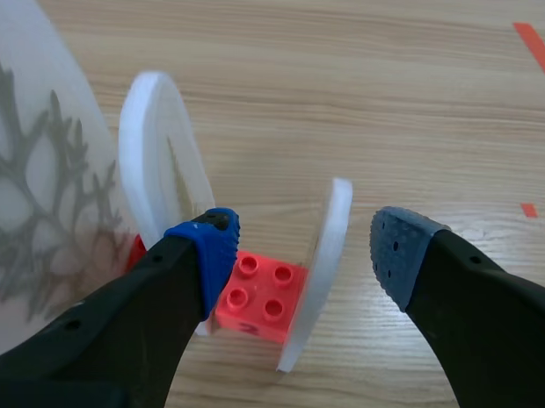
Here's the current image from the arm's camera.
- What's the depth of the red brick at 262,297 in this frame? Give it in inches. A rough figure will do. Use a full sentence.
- Looking through the camera, the red brick at 262,297 is about 5 in away.
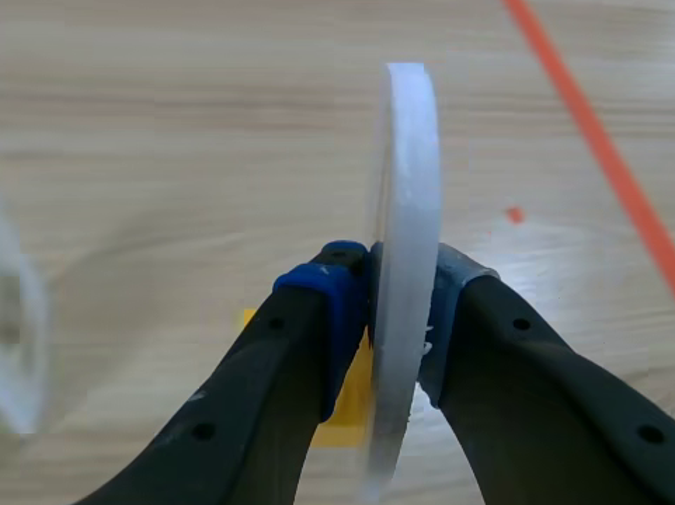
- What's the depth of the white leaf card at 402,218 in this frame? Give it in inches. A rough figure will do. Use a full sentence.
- Looking through the camera, the white leaf card at 402,218 is about 4 in away.
